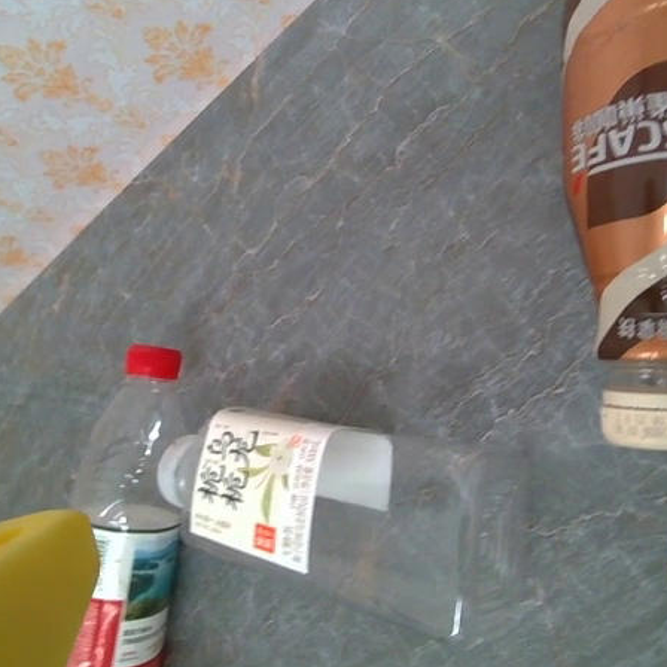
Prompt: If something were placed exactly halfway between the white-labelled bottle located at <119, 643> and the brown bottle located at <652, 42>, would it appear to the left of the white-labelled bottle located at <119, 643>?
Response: no

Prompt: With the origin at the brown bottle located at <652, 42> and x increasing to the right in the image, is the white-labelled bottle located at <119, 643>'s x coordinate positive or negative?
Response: negative

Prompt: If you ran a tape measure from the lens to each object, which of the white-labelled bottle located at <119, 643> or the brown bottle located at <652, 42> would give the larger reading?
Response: the white-labelled bottle

